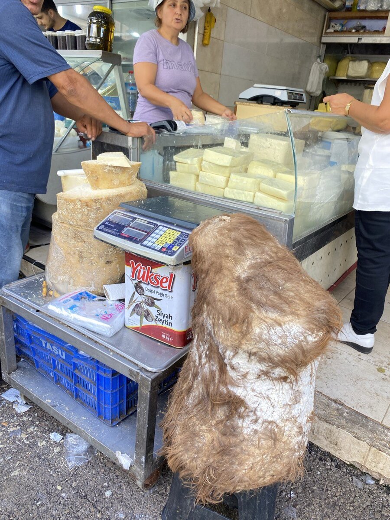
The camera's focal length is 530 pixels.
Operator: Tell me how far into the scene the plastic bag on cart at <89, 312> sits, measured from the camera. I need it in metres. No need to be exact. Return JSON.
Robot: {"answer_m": 2.03}
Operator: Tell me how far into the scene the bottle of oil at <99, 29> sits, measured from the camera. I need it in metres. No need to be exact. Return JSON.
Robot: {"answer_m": 3.13}
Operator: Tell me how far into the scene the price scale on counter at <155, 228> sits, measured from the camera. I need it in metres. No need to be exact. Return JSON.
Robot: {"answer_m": 1.88}
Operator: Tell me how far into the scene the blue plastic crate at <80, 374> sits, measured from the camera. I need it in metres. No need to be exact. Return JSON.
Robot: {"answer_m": 2.11}
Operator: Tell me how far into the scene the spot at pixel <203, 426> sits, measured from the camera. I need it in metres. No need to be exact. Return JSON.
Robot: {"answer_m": 1.63}
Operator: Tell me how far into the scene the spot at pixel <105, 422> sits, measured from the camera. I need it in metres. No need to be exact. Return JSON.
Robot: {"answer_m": 2.08}
